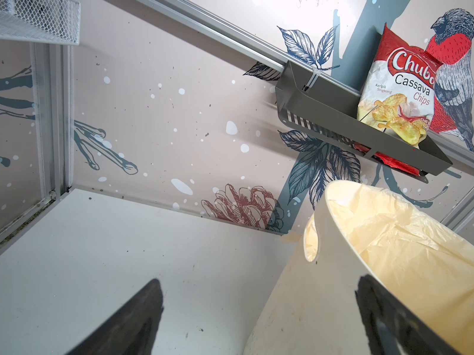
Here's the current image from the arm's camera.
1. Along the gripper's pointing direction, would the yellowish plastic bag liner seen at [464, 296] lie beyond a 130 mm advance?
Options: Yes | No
No
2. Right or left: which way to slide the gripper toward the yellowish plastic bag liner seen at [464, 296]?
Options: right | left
right
